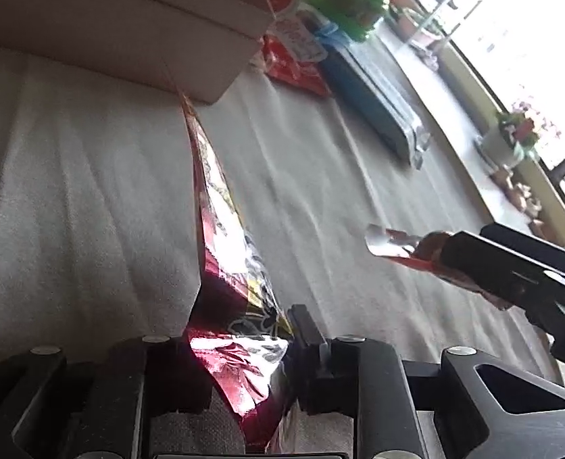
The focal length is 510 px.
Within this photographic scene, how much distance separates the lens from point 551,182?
8.875ft

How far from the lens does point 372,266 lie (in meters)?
0.289

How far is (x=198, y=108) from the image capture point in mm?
280

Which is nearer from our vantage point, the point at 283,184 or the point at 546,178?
the point at 283,184

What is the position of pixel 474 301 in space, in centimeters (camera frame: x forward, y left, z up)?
(34.7, -14.0, -5.4)

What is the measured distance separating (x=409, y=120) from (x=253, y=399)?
391mm

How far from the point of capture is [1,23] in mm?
198

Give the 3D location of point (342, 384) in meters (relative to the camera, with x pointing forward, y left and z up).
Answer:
(0.104, -0.013, -0.033)

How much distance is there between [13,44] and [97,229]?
0.361 ft

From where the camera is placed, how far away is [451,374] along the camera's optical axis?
0.298 feet

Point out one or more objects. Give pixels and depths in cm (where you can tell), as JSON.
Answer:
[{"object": "red foil snack packet", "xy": [225, 261]}, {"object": "open pink box", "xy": [84, 5], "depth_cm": 20.8}]

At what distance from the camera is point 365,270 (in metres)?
0.284

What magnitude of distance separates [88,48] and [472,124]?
121.15 inches

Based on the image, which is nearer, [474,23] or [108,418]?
[108,418]

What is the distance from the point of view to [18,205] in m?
0.167

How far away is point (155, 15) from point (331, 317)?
0.559ft

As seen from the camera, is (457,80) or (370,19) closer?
(370,19)

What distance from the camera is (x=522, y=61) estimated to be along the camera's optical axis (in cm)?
288.0
